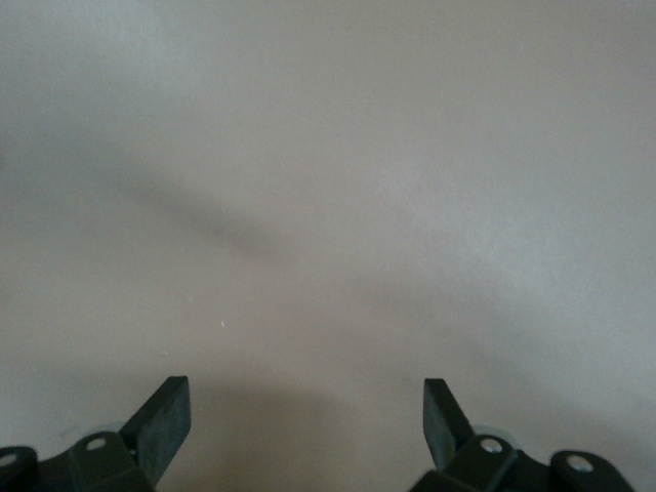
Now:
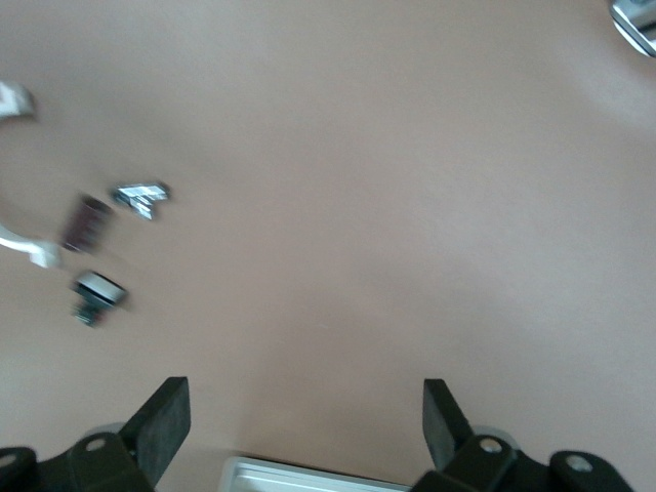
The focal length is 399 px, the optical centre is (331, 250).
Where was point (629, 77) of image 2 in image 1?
out of view
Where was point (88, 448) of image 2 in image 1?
on the gripper
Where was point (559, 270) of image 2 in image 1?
[538, 209]
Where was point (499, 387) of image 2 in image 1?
[480, 383]
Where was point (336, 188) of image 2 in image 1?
[209, 122]
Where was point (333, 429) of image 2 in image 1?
[261, 468]
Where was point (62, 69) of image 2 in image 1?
out of view
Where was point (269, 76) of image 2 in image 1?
out of view
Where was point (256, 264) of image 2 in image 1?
[113, 246]
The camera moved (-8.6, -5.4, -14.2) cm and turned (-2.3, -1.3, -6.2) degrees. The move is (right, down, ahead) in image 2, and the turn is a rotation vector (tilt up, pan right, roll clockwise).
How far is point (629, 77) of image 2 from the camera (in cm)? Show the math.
Match in image 1: out of view, so can't triangulate
Depth ≈ 43.8 cm
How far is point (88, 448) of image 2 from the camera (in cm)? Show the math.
Match in image 1: it moves with the camera, so can't triangulate
Depth ≈ 10.2 cm
